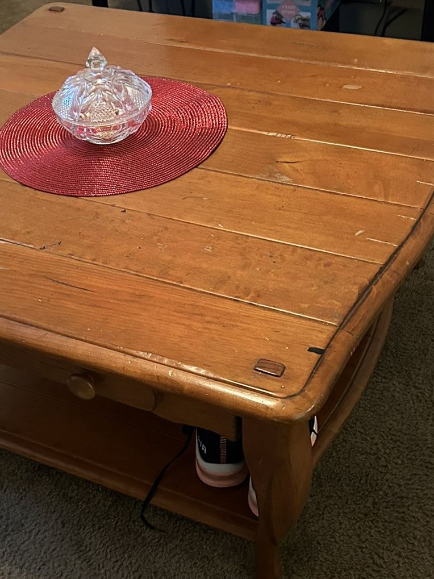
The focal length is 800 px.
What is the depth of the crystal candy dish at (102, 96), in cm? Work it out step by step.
Endpoints: (66, 79), (139, 129)
Actual size ≈ 14.5 cm
Size in pixels = √((139 - 66)² + (129 - 79)²) = 88 px
Depth = focal length × actual size / size in pixels = 800 × 14.5 / 88 = 131.8 cm
